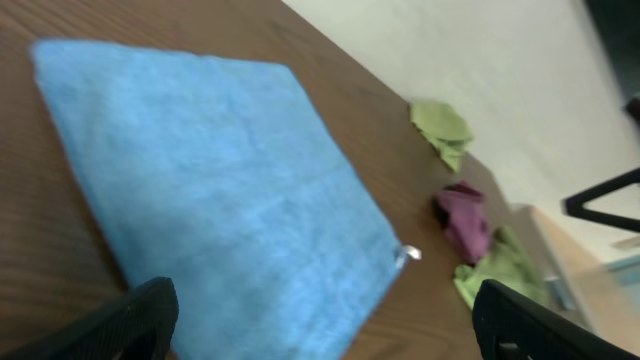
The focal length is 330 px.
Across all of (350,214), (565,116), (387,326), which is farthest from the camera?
(565,116)

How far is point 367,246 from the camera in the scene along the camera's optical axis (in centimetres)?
37.4

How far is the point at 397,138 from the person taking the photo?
61.2 cm

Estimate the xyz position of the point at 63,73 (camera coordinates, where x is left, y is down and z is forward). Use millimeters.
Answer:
(181, -75, 224)

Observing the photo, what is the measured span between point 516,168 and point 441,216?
0.615m

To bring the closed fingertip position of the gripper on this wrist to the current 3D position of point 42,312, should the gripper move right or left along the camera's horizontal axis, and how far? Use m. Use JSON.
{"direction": "left", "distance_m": 0.137}

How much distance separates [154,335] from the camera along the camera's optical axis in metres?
0.085

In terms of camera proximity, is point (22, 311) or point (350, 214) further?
point (350, 214)

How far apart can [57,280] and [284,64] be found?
1.190 ft

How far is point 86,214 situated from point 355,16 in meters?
0.581

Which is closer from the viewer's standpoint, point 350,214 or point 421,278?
point 350,214

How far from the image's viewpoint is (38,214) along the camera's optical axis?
0.175 m

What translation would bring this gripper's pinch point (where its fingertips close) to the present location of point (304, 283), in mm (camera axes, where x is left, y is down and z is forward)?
(15, 56, 187)

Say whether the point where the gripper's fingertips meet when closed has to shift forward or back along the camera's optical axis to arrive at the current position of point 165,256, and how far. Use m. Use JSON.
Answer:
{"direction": "forward", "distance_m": 0.116}

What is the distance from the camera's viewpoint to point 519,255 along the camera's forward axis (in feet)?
1.930

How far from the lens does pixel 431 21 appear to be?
0.651 metres

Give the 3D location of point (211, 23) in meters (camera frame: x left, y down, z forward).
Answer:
(0.130, -0.183, 0.376)

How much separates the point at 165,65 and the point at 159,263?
18.5 cm

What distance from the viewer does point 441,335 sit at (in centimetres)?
39.0

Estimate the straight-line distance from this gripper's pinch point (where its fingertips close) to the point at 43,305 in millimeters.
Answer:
154

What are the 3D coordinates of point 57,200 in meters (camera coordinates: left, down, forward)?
(0.153, 0.011, 0.185)

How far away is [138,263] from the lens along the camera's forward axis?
7.80 inches

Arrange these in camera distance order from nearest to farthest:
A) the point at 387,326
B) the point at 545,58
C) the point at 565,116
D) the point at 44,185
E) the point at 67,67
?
the point at 44,185
the point at 67,67
the point at 387,326
the point at 545,58
the point at 565,116

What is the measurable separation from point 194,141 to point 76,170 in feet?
0.301

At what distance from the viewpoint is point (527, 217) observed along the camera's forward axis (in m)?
0.922

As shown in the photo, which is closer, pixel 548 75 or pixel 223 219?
pixel 223 219

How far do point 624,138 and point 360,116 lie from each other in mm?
927
